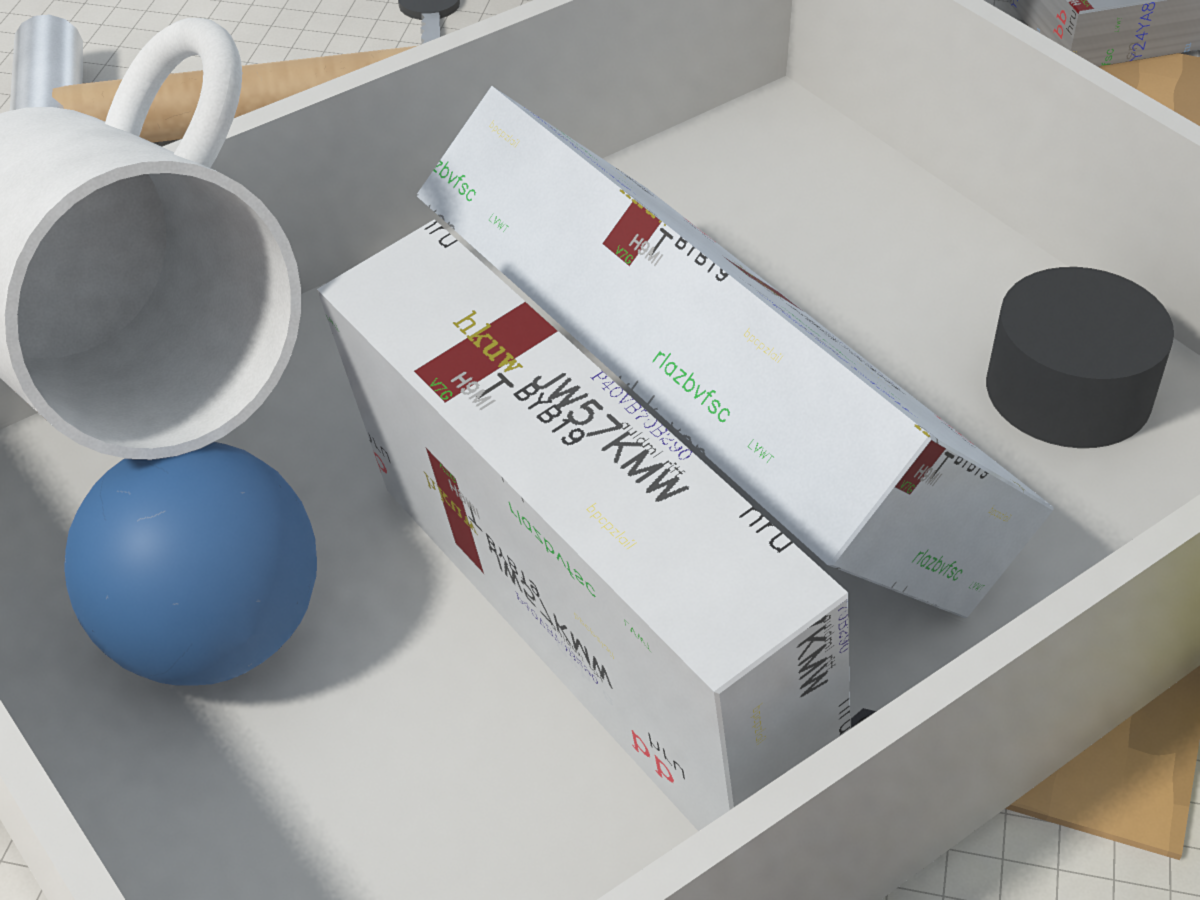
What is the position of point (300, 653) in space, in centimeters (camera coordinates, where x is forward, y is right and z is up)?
(49.3, -8.5, -5.8)

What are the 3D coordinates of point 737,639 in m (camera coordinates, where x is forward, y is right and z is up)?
(0.382, 0.030, -0.042)

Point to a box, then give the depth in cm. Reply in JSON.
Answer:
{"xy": [735, 364], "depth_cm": 45.6}

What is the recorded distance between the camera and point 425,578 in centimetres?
51.2

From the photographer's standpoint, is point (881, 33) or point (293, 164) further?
point (881, 33)

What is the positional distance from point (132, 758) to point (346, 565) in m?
0.085

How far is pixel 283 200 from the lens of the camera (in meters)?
0.574

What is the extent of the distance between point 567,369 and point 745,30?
10.76 inches

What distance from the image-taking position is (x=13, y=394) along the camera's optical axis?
1.811 feet

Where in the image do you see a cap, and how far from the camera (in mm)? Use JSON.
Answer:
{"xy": [1078, 356], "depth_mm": 534}

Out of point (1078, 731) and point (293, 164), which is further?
point (293, 164)

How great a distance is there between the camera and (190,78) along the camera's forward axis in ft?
2.170

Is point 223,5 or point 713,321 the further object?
point 223,5

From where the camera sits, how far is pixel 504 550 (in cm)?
45.7

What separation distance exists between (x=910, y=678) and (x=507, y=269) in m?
0.164

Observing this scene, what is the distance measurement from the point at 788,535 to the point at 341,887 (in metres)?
0.170

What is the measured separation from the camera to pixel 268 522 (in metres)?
0.454

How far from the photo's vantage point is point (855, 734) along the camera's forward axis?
0.386 metres

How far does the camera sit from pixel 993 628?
49.8 cm
